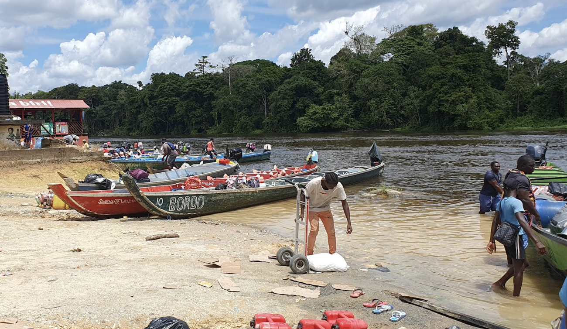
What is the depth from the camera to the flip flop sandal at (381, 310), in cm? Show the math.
Opposite edges: (372, 312), (392, 305)
True span parallel to the image plane ~ 25.6 cm
Span in the image = sqrt((392 - 372)**2 + (312 - 305)**2) = 21 px
Focal length ~ 440 px
Distance = focal length * true span / span in the image = 440 * 25.6 / 21 = 536.4 cm
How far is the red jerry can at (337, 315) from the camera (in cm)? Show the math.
Opposite edges: (322, 317), (354, 317)
True span parallel to the image plane ~ 35.7 cm
Span in the image = 354 - 322 = 32 px
Distance = focal length * true span / span in the image = 440 * 35.7 / 32 = 490.9 cm
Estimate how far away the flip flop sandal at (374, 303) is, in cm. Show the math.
Opposite edges: (363, 306), (384, 301)
True span parallel to the image plane ~ 27.6 cm
Span in the image = sqrt((384 - 363)**2 + (306 - 301)**2) = 22 px
Distance = focal length * true span / span in the image = 440 * 27.6 / 22 = 552.0 cm
